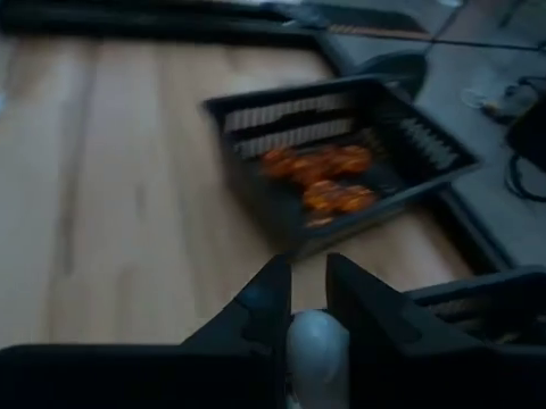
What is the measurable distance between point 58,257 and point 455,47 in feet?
11.01

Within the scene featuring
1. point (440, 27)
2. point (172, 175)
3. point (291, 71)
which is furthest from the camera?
point (440, 27)

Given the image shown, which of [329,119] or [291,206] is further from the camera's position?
[329,119]

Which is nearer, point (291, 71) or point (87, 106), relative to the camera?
point (87, 106)

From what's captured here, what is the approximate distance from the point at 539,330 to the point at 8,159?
1.058ft

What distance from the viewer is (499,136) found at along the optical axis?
2065 millimetres

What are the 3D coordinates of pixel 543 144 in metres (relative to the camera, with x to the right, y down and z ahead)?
(1.373, -0.303, 1.853)

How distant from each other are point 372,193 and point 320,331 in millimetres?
205

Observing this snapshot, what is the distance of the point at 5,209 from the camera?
20.7cm

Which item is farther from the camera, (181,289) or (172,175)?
(172,175)

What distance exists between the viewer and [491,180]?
1.77m

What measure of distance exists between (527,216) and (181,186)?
1.83 metres

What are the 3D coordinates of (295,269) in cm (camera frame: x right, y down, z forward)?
(1.3, 3.9, 21.9)

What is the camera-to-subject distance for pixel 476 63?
9.006ft

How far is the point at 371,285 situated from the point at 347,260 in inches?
0.73

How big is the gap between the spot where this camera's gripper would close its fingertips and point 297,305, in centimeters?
10.1

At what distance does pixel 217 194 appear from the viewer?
0.810 ft

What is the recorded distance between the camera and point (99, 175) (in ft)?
0.78

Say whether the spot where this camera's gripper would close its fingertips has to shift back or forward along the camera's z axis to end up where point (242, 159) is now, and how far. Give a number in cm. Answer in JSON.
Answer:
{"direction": "forward", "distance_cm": 9.3}

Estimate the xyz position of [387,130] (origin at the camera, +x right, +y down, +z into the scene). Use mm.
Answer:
(90, -59, 290)

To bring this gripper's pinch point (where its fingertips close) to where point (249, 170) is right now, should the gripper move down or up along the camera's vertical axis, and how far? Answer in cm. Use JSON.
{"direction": "up", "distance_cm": 3.7}

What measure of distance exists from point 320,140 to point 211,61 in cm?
15.0

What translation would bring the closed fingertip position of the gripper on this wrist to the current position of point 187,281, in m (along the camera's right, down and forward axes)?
(-0.057, 0.023, 0.091)

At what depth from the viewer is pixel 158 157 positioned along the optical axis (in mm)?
260

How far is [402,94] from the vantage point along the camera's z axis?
277 millimetres

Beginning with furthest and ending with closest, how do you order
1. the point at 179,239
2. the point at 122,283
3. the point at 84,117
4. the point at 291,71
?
the point at 291,71 → the point at 84,117 → the point at 179,239 → the point at 122,283

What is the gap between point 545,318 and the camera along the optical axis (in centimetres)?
18.5
